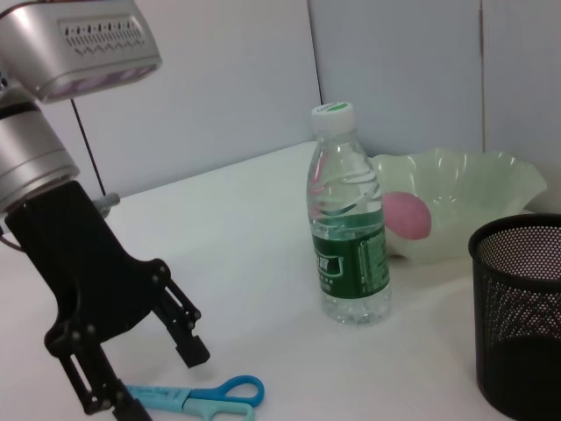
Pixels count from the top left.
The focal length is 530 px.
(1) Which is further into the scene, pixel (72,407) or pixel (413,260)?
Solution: pixel (413,260)
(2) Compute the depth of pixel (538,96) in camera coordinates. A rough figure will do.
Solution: roughly 53 cm
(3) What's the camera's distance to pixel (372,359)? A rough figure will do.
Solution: roughly 40 cm
